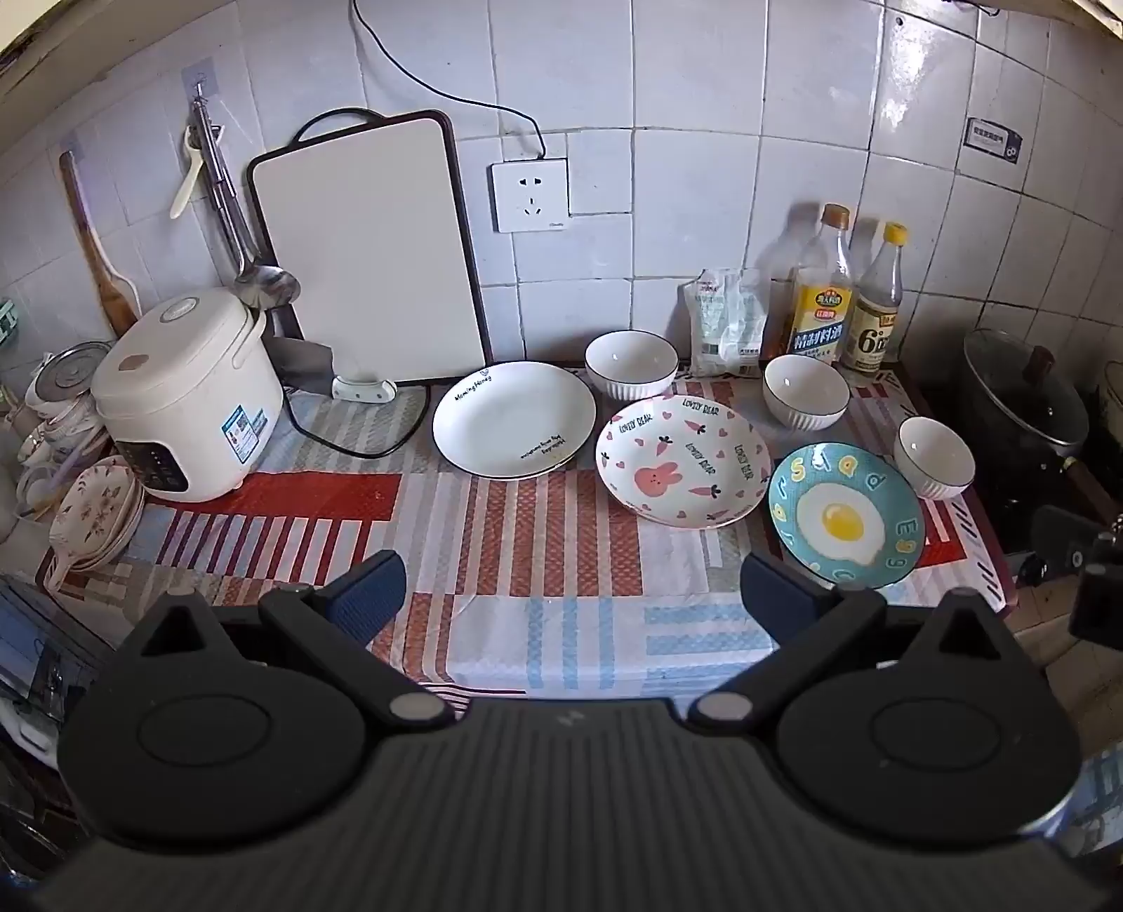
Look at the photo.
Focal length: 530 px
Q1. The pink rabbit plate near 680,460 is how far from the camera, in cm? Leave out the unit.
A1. 60.4

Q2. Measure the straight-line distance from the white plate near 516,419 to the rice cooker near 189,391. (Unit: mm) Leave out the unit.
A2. 412

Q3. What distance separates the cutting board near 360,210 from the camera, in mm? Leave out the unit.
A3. 559

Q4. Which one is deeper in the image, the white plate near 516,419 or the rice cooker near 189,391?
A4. white plate

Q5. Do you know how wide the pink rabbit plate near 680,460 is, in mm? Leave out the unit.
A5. 198

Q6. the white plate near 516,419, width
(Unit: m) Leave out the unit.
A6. 0.201

